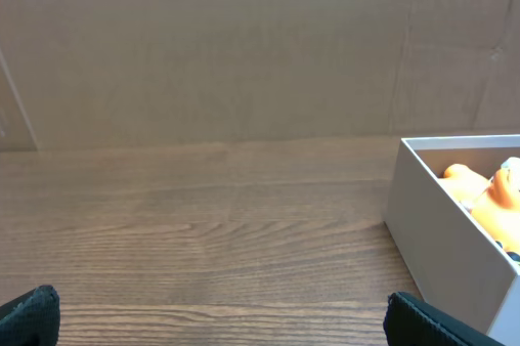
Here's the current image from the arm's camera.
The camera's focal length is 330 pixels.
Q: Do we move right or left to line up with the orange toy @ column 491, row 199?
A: Right.
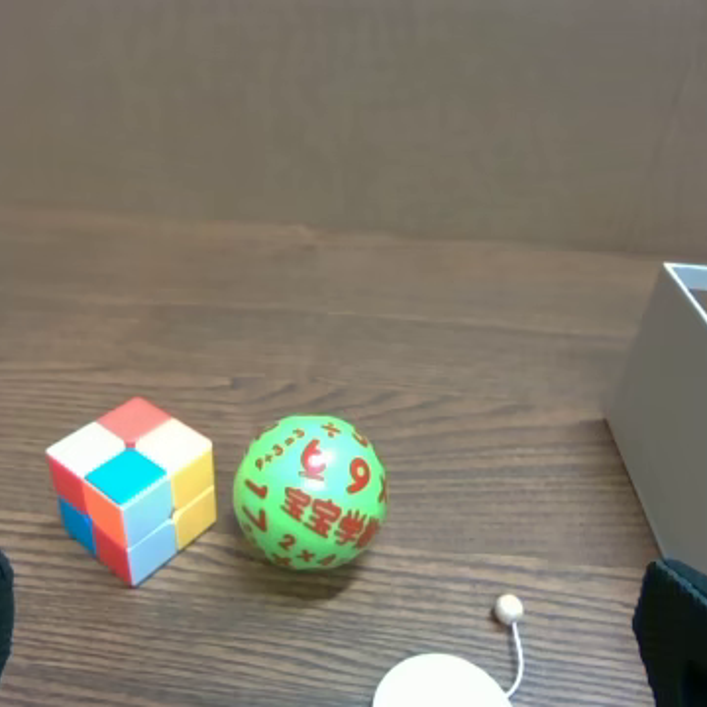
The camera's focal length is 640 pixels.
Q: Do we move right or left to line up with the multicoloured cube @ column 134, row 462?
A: Left.
